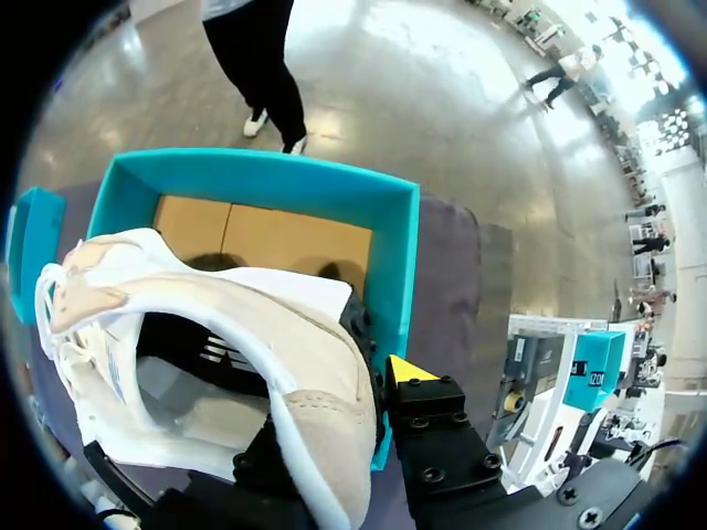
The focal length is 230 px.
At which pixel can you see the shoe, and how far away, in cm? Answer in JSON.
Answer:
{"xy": [222, 332], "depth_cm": 6.6}

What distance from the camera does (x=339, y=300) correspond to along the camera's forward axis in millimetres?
109

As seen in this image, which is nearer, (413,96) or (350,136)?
(350,136)

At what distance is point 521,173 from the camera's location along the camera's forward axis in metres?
1.65

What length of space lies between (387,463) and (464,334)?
0.28 meters

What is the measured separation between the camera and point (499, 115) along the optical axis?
1.68 meters

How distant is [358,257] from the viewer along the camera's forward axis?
0.33 m

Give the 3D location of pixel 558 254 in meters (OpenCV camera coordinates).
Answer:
(1.845, -0.167, 1.715)

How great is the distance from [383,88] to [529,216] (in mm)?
1563

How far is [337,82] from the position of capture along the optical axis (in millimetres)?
1218

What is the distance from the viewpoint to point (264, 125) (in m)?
1.04

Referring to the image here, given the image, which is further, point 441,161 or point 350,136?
point 441,161

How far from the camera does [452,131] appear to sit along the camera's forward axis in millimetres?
1442

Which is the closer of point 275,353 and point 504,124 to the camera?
point 275,353

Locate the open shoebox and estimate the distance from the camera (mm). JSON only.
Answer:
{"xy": [266, 170], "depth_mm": 193}

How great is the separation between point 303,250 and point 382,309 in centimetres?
13.9

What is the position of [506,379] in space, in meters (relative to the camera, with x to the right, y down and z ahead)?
(0.664, 0.521, 0.897)

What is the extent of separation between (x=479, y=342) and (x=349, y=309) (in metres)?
0.37

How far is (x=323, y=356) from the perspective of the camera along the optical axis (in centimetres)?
7.5
